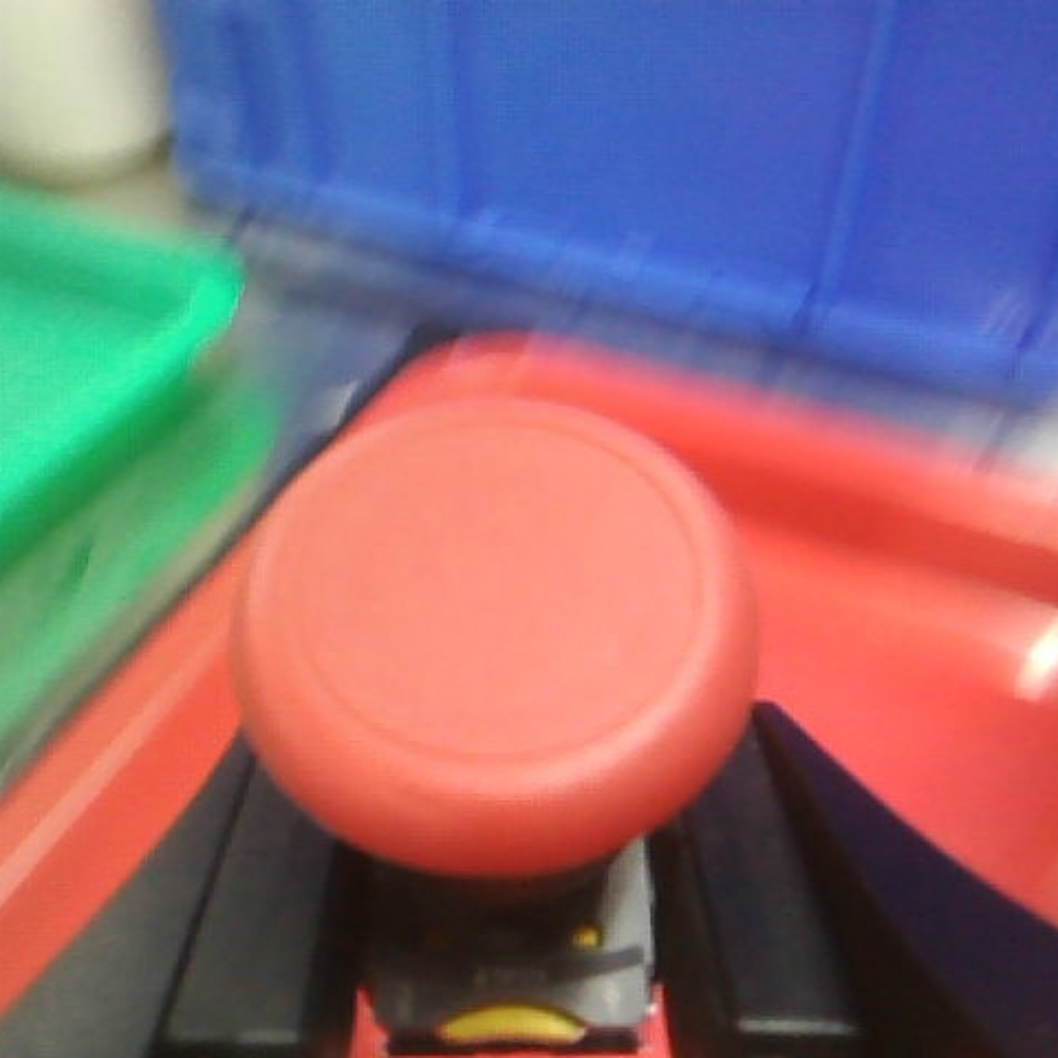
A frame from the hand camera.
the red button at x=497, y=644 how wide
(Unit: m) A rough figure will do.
around 0.04 metres
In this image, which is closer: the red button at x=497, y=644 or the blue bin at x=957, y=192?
the red button
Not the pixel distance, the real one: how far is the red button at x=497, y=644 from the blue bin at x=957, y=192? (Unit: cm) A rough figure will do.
around 29 centimetres
